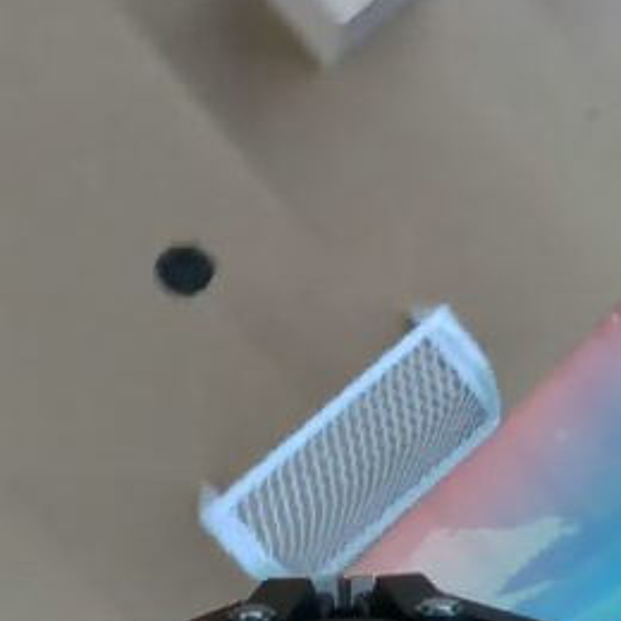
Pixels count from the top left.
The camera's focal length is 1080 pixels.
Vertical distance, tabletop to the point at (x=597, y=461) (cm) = 0.0
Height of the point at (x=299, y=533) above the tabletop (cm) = 4.1
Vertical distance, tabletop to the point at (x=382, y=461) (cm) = 4.3
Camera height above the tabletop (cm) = 43.9
